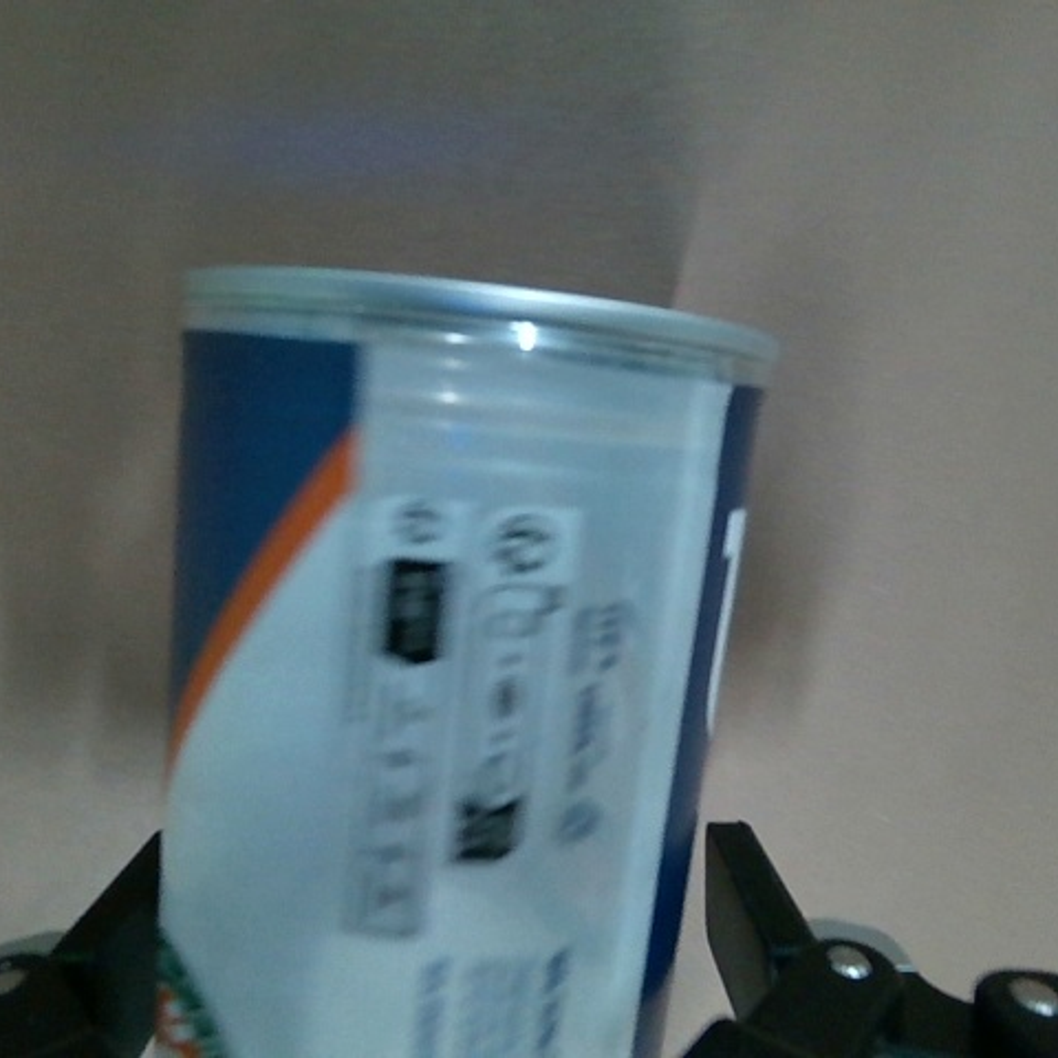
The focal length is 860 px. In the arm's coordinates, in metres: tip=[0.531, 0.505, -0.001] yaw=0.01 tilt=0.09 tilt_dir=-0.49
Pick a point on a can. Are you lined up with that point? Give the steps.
Can: pixel (437, 871)
Spot straight below the gripper: (455, 811)
Error right in the picture ≈ -0.003 m
Error up in the picture ≈ 0.030 m, after correcting for the viewing angle (in raw pixels, the point is below the landing spot)
Picture right, in the arm's axes = (cos(yaw), sin(yaw)) = (cos(0.01), sin(0.01)) = (1.000, 0.010)
Picture up, in the arm's axes = (-sin(yaw), cos(yaw)) = (-0.010, 1.000)
Move = error right · picture right + error up · picture up = -0.003 · (1.000, 0.010) + 0.030 · (-0.010, 1.000) = (-0.003, 0.030) m
Target = tip + move = (0.531, 0.505) + (-0.003, 0.030) = (0.528, 0.535) m
Distance to move = √((-0.003)² + 0.030²) = 0.030 m
Lined up (within 0.02 m)? 0.030 ≥ 0.02, so no
